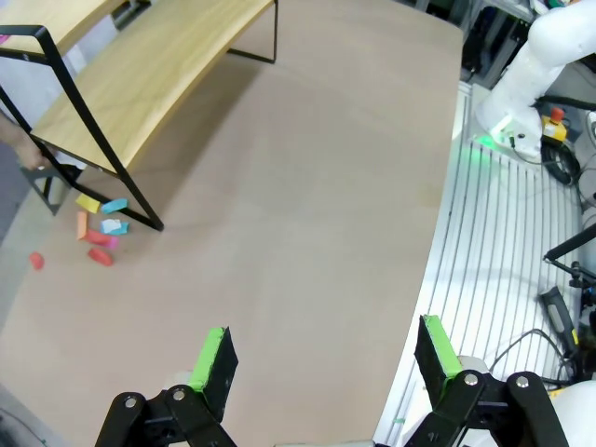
Input: Depth check: which is nearer the camera, the surface at column 72, row 95 or the surface at column 51, row 266?
Output: The surface at column 72, row 95.
Input: Is the surface at column 288, row 335 further away from the camera than the surface at column 84, row 155?
Output: Yes.
Input: Along the viewing direction, how far away is the surface at column 27, row 330?
Output: 39.9 cm.
Input: how far away is the surface at column 84, row 155 from the surface at column 143, row 85
Output: 12.5 cm.
Input: i need the depth for the surface at column 97, row 396
Output: 38.2 cm.
